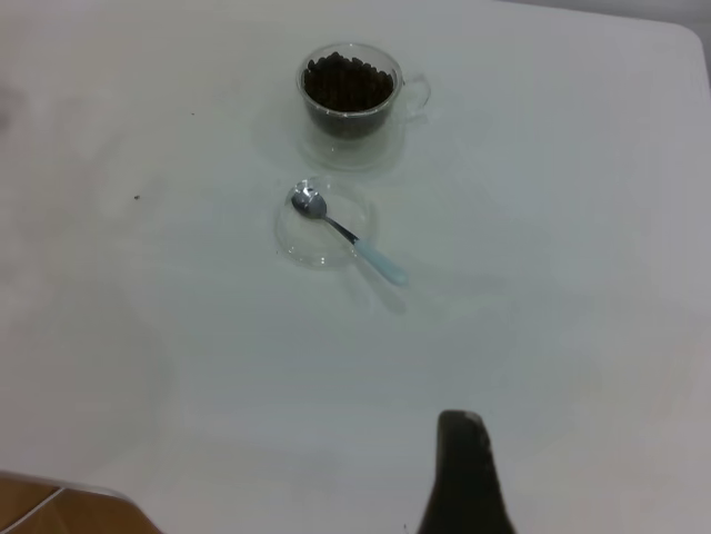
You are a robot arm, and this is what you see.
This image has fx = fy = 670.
Could you check if the spot at 512,414 is closer to the camera than 47 inches?
[A] No
[B] Yes
Answer:
[B] Yes
Tell me which of the spot at 287,125 and the spot at 146,412 is more distant from the lens.
[A] the spot at 287,125
[B] the spot at 146,412
Answer:
[A] the spot at 287,125
What depth would a depth sensor at the camera report for the spot at 628,43?
[A] 26.9 inches
[B] 16.9 inches
Answer:
[A] 26.9 inches
Distance from the spot at 628,43 to the spot at 184,263?
[A] 19.2 inches
[B] 8.7 inches
Answer:
[A] 19.2 inches
what depth is the spot at 590,80 at
[A] 17.1 inches
[B] 25.7 inches
[C] 11.3 inches
Answer:
[B] 25.7 inches
Could you tell me how far apart the spot at 437,511 and the spot at 287,125 really are?
[A] 42.4 inches
[B] 160.6 inches
[C] 82.5 inches
[D] 21.8 inches
Answer:
[D] 21.8 inches
